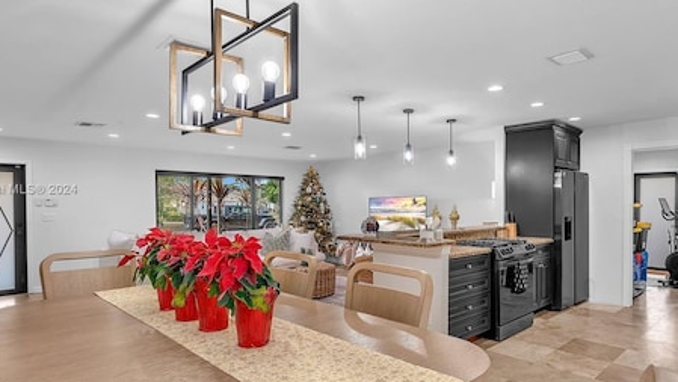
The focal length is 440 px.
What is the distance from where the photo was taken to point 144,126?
5585 mm

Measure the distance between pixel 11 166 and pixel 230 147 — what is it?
3.08 metres

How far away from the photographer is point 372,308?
1775 mm

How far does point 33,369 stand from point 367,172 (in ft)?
26.2

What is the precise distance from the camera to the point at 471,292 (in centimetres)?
391

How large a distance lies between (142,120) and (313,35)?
331 centimetres

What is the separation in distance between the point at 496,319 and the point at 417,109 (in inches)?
87.1

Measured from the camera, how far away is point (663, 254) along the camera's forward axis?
759 cm

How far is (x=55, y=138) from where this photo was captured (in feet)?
21.5

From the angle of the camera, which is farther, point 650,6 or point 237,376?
point 650,6

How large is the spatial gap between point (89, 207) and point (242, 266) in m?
6.96

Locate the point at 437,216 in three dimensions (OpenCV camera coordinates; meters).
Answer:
(0.99, 0.26, 4.35)

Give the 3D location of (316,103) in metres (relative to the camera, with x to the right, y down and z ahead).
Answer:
(-0.21, -0.84, 4.27)

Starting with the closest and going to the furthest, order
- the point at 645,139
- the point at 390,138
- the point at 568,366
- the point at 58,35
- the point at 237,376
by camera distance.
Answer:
the point at 237,376 → the point at 58,35 → the point at 568,366 → the point at 645,139 → the point at 390,138

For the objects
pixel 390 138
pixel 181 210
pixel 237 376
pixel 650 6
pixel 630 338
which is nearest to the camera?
pixel 237 376

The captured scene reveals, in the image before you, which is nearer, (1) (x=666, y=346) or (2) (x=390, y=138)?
(1) (x=666, y=346)

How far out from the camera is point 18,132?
605 centimetres

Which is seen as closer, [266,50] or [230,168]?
[266,50]

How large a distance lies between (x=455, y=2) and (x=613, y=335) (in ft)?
12.0

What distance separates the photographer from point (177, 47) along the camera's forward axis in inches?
81.9

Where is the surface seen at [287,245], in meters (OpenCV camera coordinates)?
(-0.80, 0.87, 7.06)

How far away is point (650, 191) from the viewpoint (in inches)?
309

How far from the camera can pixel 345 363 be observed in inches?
46.3
